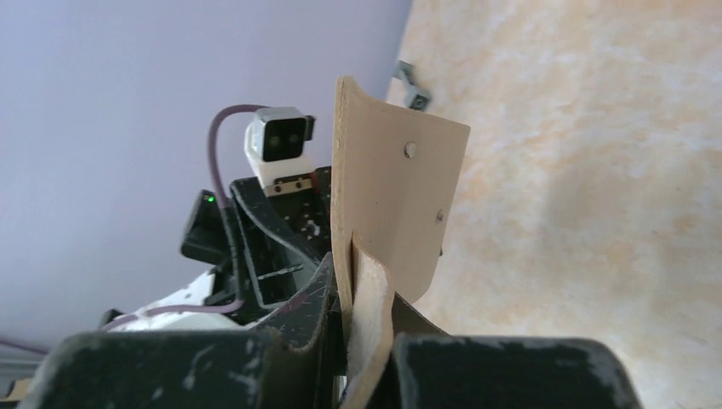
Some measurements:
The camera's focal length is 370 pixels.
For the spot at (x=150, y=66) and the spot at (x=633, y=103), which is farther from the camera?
spot at (x=150, y=66)

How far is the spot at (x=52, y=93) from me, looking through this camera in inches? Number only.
24

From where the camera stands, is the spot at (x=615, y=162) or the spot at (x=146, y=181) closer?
spot at (x=615, y=162)

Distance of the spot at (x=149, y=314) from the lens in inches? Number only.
18

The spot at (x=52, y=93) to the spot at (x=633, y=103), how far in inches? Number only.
32

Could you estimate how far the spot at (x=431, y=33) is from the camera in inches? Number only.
26

